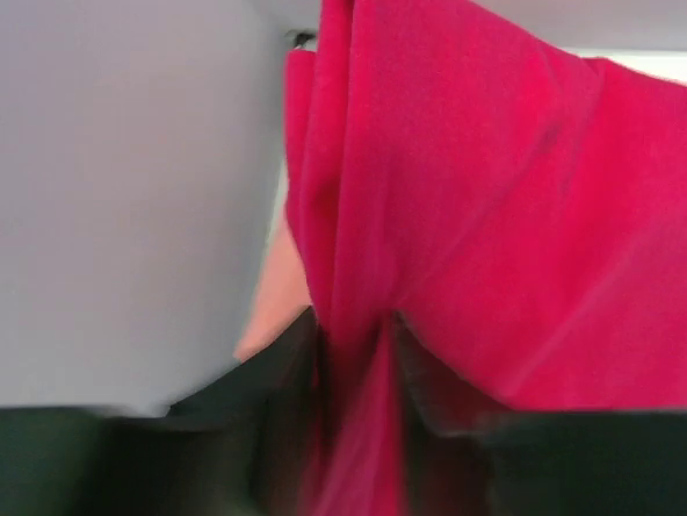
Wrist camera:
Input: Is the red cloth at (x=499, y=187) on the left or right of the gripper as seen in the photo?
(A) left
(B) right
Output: (B)
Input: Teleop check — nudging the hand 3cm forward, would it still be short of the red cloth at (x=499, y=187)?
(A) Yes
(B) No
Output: (A)
